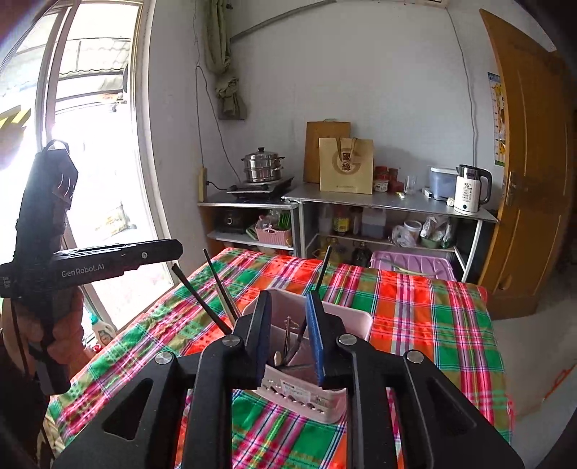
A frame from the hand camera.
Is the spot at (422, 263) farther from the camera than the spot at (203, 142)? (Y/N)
N

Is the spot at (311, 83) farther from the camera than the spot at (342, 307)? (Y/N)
Y

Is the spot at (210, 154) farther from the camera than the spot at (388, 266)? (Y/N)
Y

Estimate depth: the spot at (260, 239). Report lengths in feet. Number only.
4.5

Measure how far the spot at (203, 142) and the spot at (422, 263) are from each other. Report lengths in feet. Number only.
5.4

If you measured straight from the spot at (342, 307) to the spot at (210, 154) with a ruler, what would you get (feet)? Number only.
5.0

